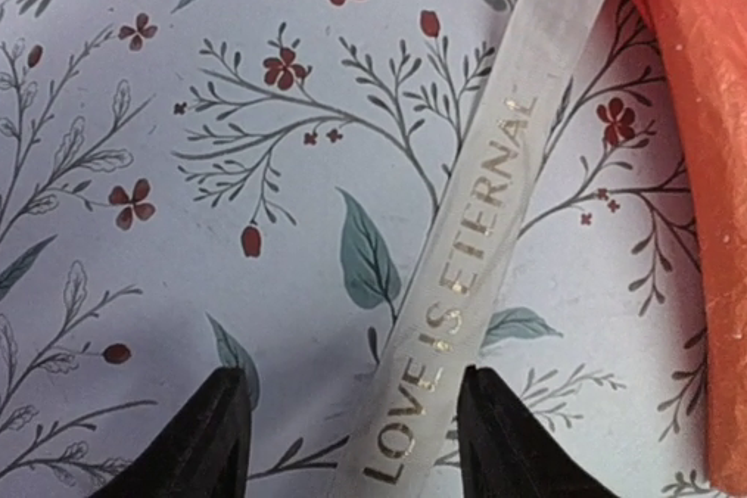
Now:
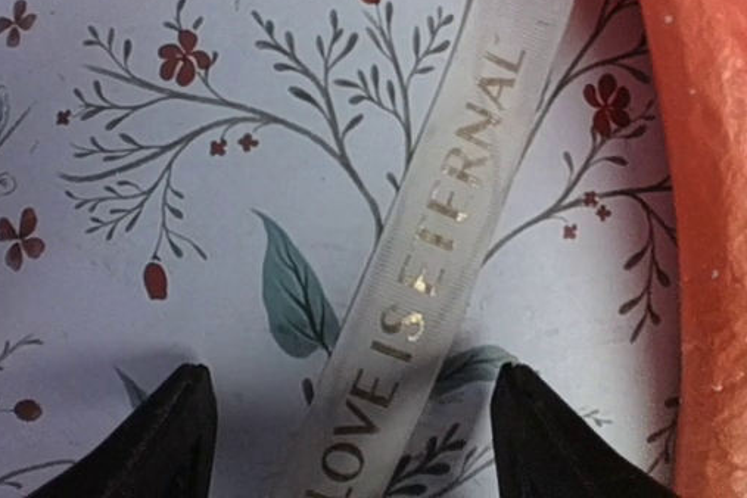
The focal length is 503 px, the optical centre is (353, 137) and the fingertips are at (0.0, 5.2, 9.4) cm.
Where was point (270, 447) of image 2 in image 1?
[336, 387]
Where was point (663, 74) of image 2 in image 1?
[676, 87]
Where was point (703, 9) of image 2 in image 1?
[704, 39]
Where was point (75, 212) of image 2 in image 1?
[185, 184]
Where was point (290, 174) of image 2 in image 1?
[367, 161]
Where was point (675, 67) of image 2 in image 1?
[685, 82]
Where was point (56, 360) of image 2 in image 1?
[153, 307]
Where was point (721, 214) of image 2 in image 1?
[727, 190]
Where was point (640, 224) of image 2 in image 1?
[644, 217]
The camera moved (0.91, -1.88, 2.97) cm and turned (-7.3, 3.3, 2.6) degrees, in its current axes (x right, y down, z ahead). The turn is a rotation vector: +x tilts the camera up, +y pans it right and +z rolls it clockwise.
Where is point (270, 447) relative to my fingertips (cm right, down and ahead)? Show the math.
In image 1: (336, 387)
Lens distortion: too large to triangulate
Depth ≈ 9.4 cm
Right of the camera ≈ -1.8 cm
Down from the camera ≈ 6.7 cm
Offset = (right, down, depth) - fingertips = (-1.8, 6.7, 9.4) - (0.0, 5.2, 9.4) = (-1.8, 1.5, 0.0) cm
Between the fingers? maybe
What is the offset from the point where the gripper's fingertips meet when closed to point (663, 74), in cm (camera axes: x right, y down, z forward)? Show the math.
In image 1: (676, 87)
Lens distortion: significant, but it mostly cancels in the depth
Without the rotation = (676, 87) rotated by (7.3, -3.3, -2.6) degrees = (639, 10)
Disparity in y = 10 - 74 = -64 px
Pixels from centre = 10 - 137 = -127 px
Depth = (focal length * move down - pixels from centre * move ahead) / disparity = (503 * (-1.88) - (-127) * 2.97) / (-64) = (-945.64 - (-377.19)) / (-64) = -568.45 / (-64) = 8.9 cm
Right of the camera ≈ 6.3 cm
Down from the camera ≈ -1.3 cm
Offset = (right, down, depth) - fingertips = (6.3, -1.3, 8.9) - (0.0, 5.2, 9.4) = (6.3, -6.5, -0.5) cm
Between the fingers? no
